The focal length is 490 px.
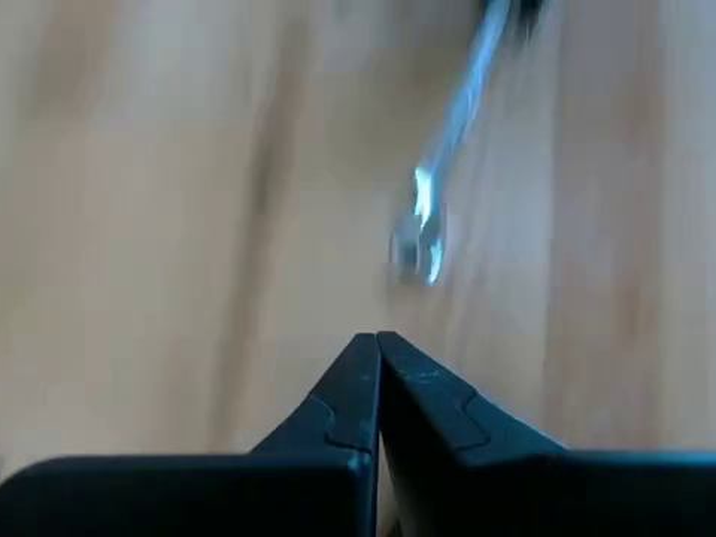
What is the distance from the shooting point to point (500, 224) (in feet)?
0.459

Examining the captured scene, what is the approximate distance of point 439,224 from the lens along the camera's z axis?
0.141 m

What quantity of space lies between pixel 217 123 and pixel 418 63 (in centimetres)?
6.6

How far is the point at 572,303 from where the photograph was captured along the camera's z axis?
13.4 centimetres

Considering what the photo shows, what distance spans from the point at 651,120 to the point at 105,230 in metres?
0.166

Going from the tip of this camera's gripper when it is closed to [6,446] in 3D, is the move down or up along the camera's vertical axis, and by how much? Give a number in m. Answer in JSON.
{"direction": "down", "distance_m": 0.032}

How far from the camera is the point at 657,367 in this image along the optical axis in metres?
0.129

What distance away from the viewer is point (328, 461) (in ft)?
0.116

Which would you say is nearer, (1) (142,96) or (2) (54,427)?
(2) (54,427)

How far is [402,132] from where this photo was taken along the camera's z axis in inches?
5.83

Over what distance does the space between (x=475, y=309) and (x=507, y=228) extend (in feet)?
0.083

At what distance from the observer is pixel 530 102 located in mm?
148

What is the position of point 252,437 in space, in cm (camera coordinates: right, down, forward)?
(-2.9, 4.6, 12.9)

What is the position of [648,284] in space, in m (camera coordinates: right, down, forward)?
(0.078, 0.004, 0.134)

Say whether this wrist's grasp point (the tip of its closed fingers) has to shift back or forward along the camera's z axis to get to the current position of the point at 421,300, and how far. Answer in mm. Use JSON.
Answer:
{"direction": "forward", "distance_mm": 26}

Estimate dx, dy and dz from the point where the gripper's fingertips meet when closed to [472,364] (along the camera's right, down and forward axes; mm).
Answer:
(26, 7, 22)

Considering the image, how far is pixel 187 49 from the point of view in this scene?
15.8 cm

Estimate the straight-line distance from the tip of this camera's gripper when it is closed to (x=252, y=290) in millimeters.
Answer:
47

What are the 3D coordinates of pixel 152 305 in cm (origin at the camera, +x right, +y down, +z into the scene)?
(-6.0, 1.1, 13.8)

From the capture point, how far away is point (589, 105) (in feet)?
0.484

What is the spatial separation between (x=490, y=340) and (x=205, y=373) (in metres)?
0.079

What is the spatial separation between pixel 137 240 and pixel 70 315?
0.029 meters

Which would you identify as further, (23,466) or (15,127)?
(15,127)

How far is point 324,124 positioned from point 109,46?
0.081m

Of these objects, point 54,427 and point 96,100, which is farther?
point 96,100
